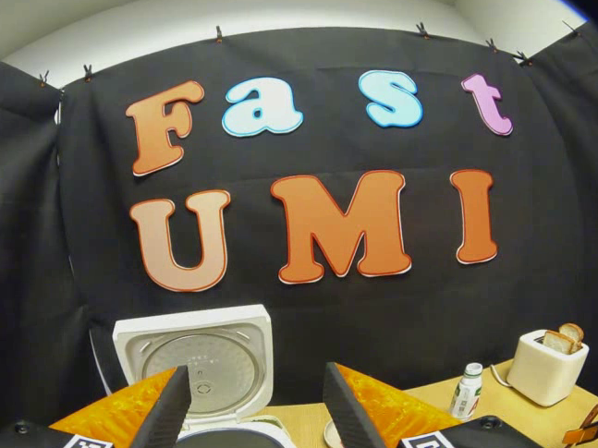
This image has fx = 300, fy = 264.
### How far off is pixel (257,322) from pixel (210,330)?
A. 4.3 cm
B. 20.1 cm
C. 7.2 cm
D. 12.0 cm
C

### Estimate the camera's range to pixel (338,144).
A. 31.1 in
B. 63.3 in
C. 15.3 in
A

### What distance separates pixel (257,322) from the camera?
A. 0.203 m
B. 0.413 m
B

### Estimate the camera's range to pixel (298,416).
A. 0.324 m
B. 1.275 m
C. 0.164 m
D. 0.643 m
D

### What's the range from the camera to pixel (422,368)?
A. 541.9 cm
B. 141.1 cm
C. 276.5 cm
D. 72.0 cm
D

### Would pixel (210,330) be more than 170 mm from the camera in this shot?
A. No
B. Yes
B

